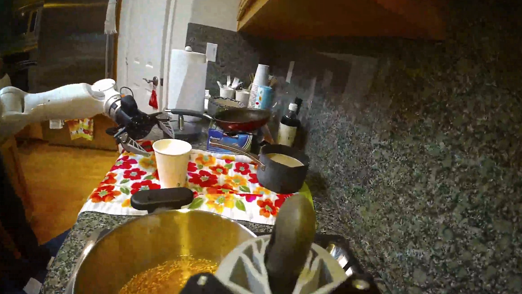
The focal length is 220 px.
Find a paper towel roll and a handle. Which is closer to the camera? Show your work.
Paper towel roll: at (187, 76), depth ≈ 81.5 cm
Handle: at (215, 142), depth ≈ 58.3 cm
Comparison: 58.3 < 81.5
Closer to the camera: handle
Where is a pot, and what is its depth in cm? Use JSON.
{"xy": [153, 239], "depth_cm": 23.4}
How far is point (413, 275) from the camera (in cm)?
36.3
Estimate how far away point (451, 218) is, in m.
0.308
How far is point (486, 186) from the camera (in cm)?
26.0
